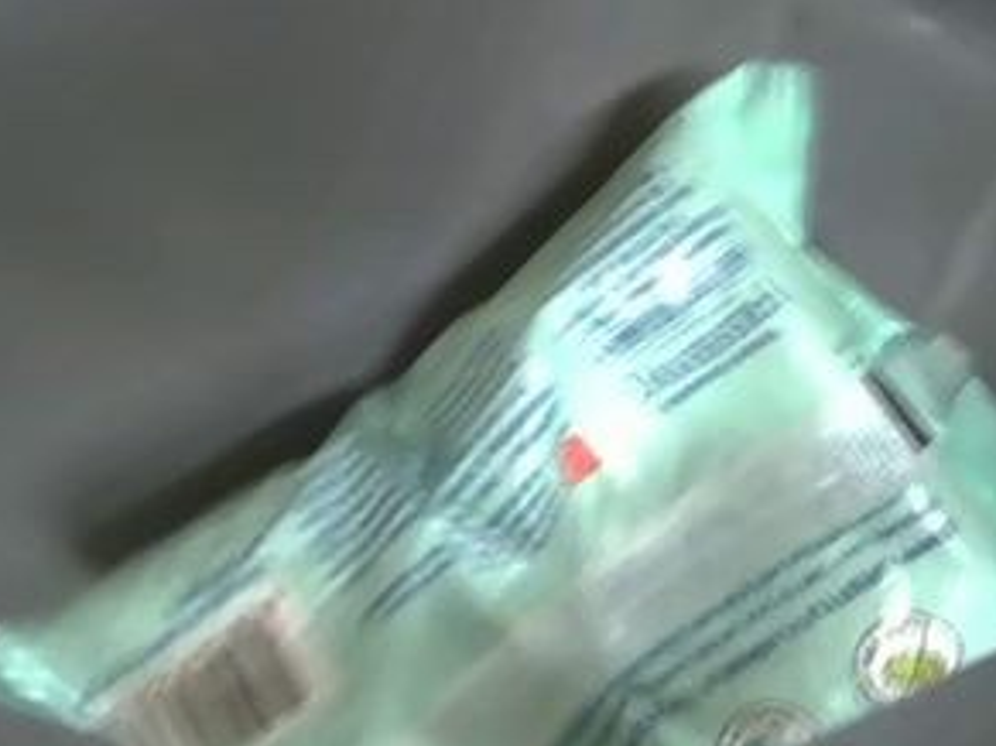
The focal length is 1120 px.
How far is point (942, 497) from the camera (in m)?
0.125
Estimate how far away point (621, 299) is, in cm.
12.8
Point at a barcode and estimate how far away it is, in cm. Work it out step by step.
Pixel: (224, 696)
Endpoints: (190, 655), (254, 745)
Apparent size = sqrt((254 - 190)**2 + (745 - 655)**2) = 110 px
Real size ~ 1.3 cm
Depth = focal length * real size / apparent size = 1120 * 1.3 / 110 = 13.2 cm
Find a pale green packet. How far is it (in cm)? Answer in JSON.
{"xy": [672, 525], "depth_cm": 13.0}
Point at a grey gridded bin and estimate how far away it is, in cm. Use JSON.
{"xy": [142, 46], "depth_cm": 15.9}
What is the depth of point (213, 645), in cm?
13.5
